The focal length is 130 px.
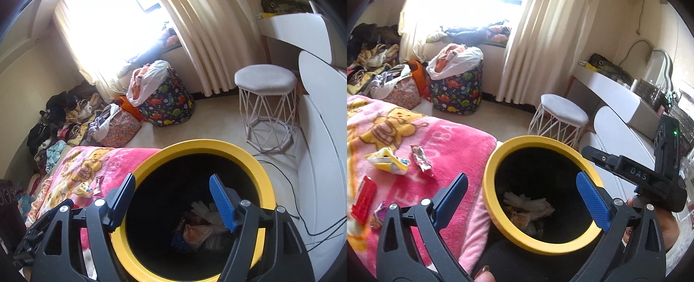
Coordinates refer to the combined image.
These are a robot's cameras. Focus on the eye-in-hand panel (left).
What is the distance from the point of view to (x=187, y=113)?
1247mm

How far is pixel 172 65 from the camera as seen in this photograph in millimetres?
1203

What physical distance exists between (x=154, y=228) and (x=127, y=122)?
140.1 cm

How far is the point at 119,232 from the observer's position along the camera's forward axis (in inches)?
7.10

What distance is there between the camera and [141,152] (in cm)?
38.0

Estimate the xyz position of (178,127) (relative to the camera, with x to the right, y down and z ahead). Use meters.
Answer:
(0.057, -0.143, 1.270)

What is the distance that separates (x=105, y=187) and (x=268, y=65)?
94.2 cm

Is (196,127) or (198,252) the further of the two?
(196,127)

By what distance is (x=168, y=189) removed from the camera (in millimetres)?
298

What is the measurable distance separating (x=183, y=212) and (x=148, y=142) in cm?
103.3

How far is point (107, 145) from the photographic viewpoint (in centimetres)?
140.0

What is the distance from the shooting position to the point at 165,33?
1.007 m

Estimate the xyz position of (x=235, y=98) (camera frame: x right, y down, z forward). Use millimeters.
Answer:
(618, -434, 1160)

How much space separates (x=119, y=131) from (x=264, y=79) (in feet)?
4.640

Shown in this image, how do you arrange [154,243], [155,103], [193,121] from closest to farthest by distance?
[154,243]
[155,103]
[193,121]

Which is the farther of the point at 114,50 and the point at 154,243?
the point at 114,50

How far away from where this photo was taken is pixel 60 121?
1283 millimetres
